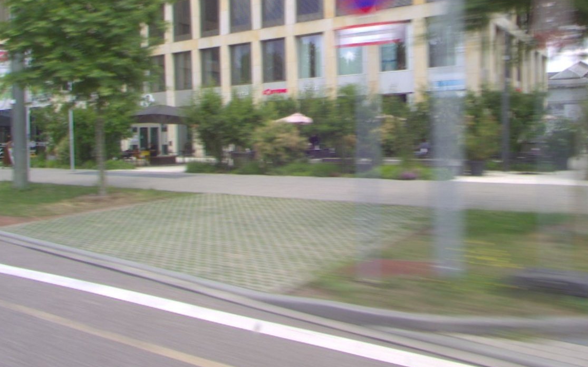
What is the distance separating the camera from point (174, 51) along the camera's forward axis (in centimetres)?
3703

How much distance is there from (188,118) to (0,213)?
9907 mm

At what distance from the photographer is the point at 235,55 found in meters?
34.5

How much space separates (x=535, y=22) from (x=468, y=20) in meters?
1.42

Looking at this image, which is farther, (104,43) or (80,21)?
(104,43)

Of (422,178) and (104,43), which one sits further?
(422,178)

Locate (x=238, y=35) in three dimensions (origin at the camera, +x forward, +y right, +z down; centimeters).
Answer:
(3353, -358, -929)

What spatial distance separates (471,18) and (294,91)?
24.5 m

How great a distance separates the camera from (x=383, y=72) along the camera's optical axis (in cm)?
2796

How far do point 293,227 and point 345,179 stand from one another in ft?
25.3

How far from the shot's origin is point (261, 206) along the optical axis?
11.8m

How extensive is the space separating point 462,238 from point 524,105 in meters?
14.2

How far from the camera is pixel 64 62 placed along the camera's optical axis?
12447mm

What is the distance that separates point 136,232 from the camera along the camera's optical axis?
913 cm

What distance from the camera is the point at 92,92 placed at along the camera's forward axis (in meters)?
13.5

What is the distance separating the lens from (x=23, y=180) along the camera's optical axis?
17648 millimetres

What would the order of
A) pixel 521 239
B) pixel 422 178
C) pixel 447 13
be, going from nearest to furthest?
pixel 447 13 < pixel 521 239 < pixel 422 178

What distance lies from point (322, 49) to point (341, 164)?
13998mm

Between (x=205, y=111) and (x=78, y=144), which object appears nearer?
(x=205, y=111)

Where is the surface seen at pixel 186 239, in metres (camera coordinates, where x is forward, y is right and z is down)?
(8.32, -1.65, 0.82)

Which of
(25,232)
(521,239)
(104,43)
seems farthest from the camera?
(104,43)

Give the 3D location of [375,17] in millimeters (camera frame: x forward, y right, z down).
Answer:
(4898, 797, -1559)

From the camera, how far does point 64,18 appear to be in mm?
12650
